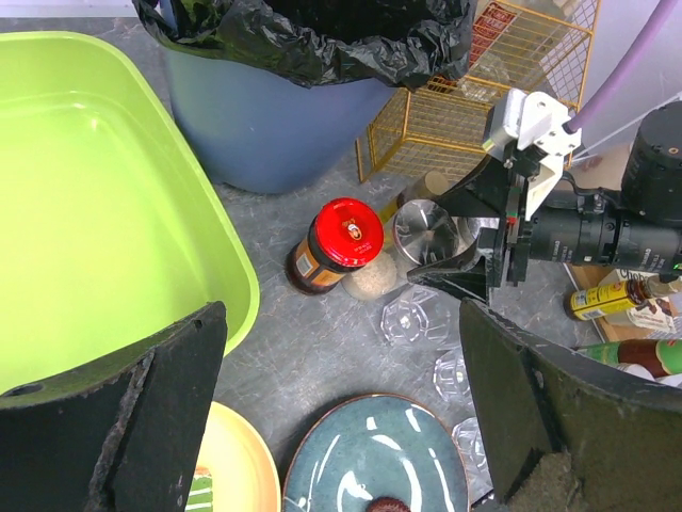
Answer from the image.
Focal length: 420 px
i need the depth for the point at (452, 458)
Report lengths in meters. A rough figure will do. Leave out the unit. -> 0.46
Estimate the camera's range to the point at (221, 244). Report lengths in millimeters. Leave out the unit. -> 411
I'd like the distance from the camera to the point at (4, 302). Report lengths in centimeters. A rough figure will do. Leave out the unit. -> 38
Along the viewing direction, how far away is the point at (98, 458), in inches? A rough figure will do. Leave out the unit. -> 3
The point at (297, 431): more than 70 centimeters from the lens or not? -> Nope
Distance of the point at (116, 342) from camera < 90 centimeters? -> Yep
